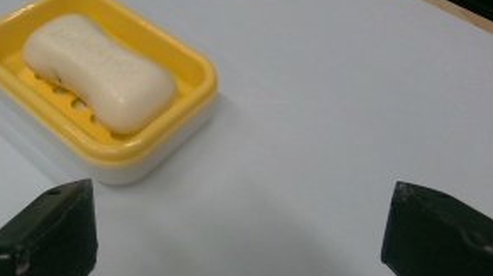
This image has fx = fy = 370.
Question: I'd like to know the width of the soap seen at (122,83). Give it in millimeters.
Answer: 37 mm

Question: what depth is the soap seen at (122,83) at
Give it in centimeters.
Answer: 19.6 cm

